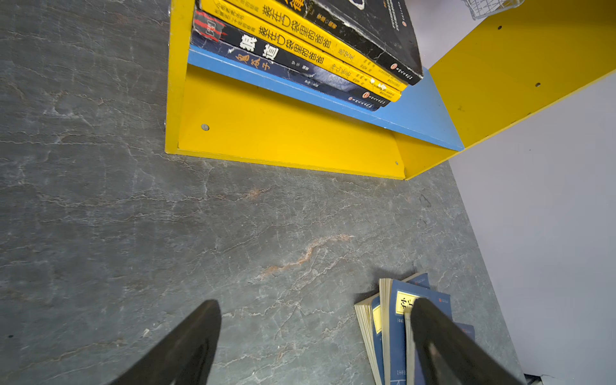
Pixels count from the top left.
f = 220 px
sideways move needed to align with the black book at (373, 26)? 2.2 inches to the right.
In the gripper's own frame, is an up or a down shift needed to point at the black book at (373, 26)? Up.
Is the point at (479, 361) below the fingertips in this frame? Yes.
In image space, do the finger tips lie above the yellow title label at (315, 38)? No.
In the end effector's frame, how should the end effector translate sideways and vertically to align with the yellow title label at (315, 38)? 0.2 inches to the right, 4.4 inches up.
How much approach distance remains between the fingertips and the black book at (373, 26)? Roughly 6.7 inches.
